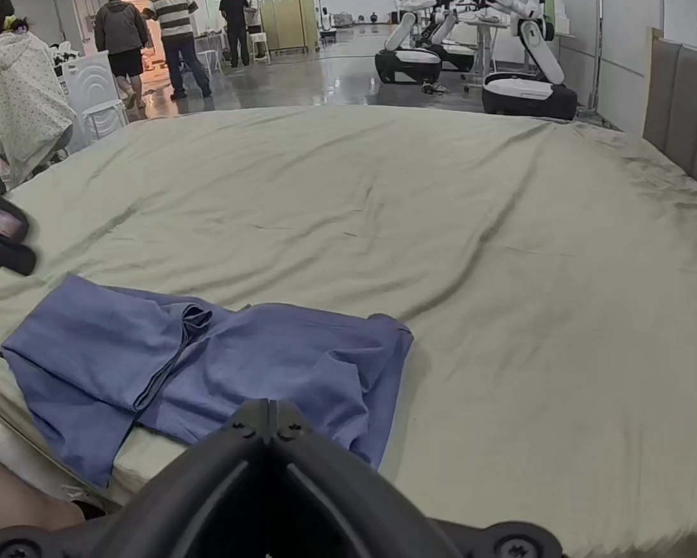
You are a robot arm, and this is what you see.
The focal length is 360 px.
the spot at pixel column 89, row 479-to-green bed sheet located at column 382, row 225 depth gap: 11.5 inches
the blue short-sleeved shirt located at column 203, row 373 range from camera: 11.4 inches
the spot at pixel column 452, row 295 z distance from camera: 16.1 inches
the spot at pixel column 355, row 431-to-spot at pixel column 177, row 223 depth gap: 11.4 inches
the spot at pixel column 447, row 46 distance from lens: 169.5 inches
